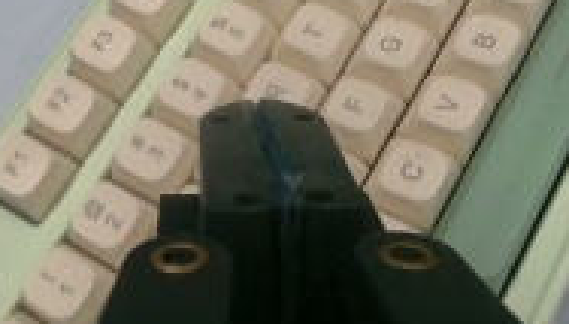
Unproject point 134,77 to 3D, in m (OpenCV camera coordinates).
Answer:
(-0.039, -0.022, 0.170)

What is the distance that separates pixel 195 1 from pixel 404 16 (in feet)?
0.183

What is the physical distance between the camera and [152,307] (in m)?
0.067

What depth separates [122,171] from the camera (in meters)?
0.154

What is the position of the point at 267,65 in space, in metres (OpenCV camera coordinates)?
(-0.004, -0.024, 0.165)

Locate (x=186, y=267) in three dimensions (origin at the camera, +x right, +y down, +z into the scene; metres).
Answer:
(-0.011, 0.012, 0.075)

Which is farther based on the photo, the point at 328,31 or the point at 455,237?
the point at 328,31

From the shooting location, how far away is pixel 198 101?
16.1 cm

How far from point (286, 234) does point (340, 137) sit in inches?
2.90

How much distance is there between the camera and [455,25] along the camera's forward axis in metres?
0.173

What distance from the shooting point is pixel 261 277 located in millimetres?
86

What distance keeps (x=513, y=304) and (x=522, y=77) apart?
0.054 metres

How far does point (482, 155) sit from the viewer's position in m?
0.153

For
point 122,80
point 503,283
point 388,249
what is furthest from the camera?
point 122,80

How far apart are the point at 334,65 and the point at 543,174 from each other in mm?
54

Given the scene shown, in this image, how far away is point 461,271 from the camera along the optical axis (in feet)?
0.250

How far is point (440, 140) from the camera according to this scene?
0.154 m

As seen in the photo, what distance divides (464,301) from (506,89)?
0.103m

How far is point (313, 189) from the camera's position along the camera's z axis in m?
0.088

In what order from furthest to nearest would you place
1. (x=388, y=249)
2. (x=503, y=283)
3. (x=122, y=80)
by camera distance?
(x=122, y=80)
(x=503, y=283)
(x=388, y=249)

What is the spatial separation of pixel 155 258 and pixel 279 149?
0.030 m

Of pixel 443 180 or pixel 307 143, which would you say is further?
pixel 443 180

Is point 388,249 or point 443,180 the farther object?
point 443,180
